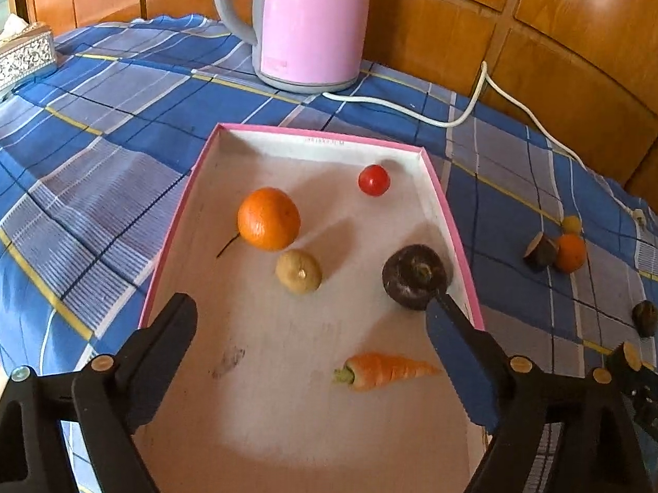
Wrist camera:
The span of the orange at (267, 213) from edge to edge is 40 millimetres.
The z-distance from the camera to the red fruit at (375, 181) is 251 millimetres.
The camera depth at the dark round fruit at (416, 277) is 188 millimetres.
Measured from the camera, the orange at (267, 213) is 192 millimetres away.
A string stretched from the orange at (267, 213) to the dark round fruit at (416, 277) would measure 99 millimetres.
